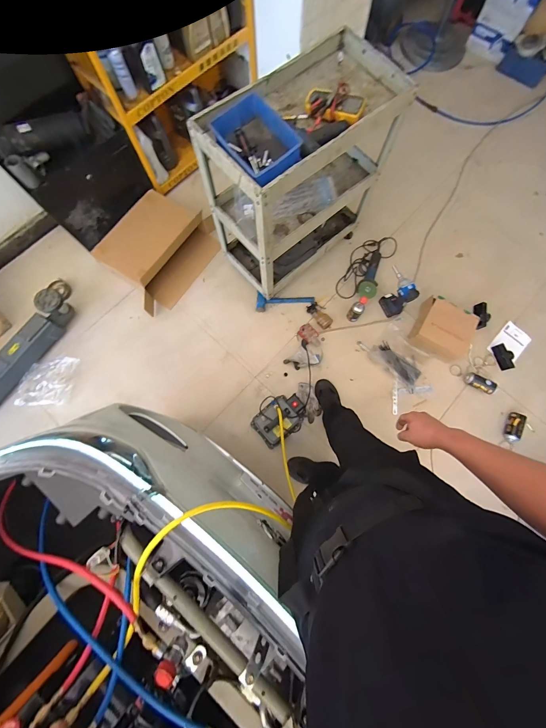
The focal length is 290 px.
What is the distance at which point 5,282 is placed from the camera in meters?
1.642

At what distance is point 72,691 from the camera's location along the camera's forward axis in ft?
1.806

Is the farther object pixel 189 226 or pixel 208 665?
pixel 189 226

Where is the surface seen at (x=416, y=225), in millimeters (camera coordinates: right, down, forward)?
(821, -789, 1593)

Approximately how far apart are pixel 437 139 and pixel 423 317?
1.115m

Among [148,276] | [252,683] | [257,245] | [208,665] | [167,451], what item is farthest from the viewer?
[148,276]

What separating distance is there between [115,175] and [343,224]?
47.58 inches

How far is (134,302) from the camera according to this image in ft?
5.097

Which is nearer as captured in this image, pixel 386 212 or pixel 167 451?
pixel 167 451

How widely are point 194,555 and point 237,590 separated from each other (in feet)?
0.312

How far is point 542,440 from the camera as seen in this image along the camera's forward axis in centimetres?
142.2

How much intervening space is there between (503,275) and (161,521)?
196.1 cm

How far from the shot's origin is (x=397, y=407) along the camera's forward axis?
141.5cm

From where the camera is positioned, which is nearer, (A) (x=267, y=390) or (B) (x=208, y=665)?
(B) (x=208, y=665)

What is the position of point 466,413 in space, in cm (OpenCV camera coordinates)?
(96.5, 24.2, 140.9)

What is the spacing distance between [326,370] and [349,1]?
1.796m

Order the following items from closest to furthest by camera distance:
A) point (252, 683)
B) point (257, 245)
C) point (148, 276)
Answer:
point (252, 683)
point (257, 245)
point (148, 276)

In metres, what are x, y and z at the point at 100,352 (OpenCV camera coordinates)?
(-0.888, -0.063, 1.520)

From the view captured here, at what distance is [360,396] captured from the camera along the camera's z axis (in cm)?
144.0

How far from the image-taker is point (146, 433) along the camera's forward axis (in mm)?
778

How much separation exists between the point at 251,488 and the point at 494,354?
55.68 inches

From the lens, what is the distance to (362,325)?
148.3cm

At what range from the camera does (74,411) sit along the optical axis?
1.427m
